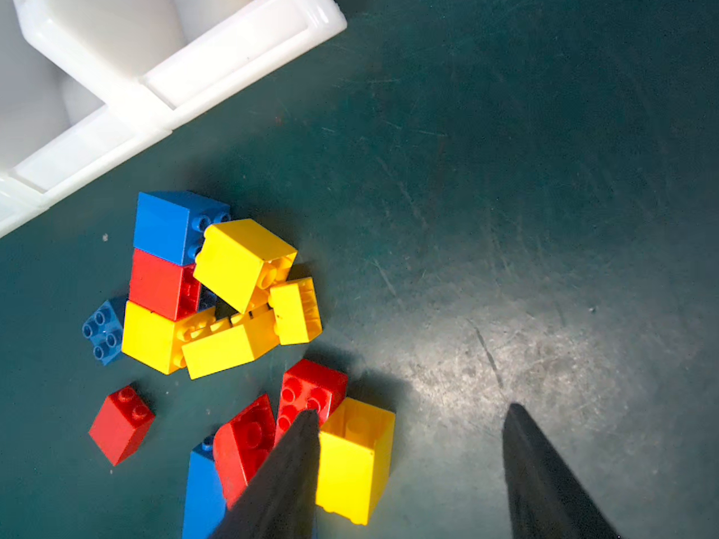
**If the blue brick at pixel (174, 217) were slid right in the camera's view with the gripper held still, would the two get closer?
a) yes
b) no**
a

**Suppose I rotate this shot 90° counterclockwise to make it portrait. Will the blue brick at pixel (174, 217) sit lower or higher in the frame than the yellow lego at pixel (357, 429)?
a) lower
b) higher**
a

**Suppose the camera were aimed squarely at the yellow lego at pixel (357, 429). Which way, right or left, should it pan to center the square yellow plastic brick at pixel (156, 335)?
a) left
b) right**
a

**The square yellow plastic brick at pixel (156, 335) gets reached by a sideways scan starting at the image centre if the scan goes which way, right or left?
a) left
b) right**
a

